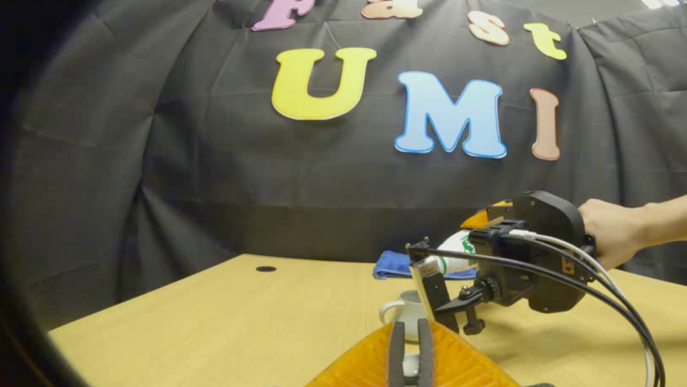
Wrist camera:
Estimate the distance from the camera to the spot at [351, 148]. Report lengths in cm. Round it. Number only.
81

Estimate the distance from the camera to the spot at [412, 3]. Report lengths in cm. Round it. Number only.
86

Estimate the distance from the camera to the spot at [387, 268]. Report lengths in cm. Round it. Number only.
67

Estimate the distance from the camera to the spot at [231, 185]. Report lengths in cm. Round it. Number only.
84

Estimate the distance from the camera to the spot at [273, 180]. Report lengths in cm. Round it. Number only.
83

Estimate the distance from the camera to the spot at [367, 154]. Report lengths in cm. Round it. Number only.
81

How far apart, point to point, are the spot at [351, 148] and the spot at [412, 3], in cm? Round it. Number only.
81

